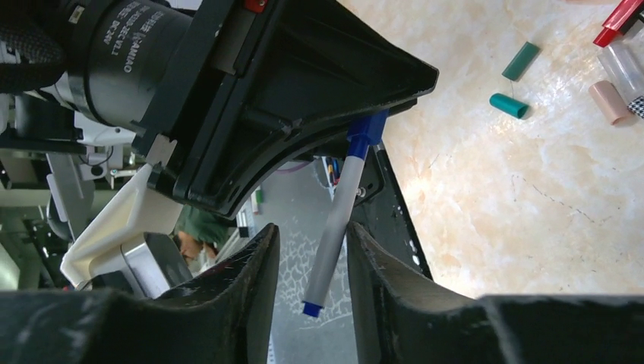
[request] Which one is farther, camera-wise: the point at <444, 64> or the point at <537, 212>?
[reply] point at <444, 64>
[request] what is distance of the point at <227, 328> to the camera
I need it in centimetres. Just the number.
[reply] 6.3
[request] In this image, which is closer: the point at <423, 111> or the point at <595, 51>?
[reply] point at <595, 51>
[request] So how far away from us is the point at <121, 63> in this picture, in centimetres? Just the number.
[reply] 12.1
